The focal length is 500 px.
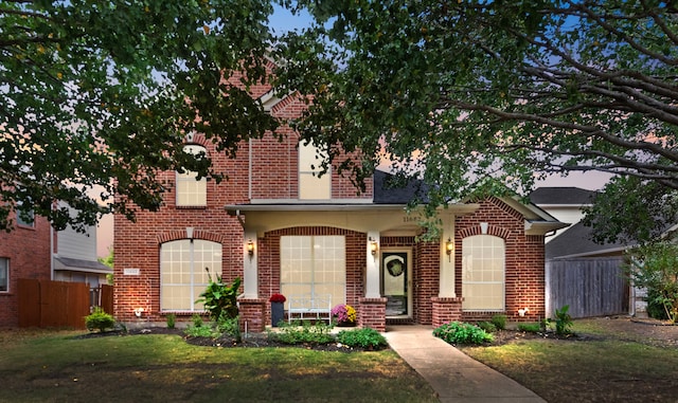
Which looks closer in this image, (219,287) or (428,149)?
(428,149)

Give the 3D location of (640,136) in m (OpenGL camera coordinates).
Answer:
(5.80, 1.24, -9.55)

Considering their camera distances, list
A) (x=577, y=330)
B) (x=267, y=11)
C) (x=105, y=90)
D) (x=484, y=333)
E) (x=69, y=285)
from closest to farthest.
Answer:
(x=267, y=11) < (x=105, y=90) < (x=484, y=333) < (x=577, y=330) < (x=69, y=285)

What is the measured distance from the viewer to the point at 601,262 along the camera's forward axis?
18062 millimetres

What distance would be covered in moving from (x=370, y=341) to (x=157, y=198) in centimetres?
526

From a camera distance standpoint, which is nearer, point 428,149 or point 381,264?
point 428,149

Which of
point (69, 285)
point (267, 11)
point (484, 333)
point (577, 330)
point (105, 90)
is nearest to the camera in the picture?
point (267, 11)

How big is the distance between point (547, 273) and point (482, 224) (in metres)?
4.71

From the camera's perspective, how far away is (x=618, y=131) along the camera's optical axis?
28.3 ft

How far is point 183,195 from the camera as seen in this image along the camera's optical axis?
1481cm

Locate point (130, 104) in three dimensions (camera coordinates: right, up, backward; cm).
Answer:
(-334, 157, -797)

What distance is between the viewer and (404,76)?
533 cm

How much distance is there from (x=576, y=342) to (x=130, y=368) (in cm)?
975

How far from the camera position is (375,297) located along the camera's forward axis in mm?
12422

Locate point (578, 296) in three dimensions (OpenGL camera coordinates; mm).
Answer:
(8497, -3376, -17578)

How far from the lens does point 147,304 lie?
47.9 feet

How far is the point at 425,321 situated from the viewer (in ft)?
46.9

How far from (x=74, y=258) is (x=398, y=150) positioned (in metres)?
20.7

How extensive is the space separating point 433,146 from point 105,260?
4908 cm

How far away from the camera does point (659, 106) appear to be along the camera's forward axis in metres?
6.34

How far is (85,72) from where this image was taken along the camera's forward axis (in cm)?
880

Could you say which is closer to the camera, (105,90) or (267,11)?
(267,11)

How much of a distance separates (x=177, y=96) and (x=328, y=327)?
6341 mm
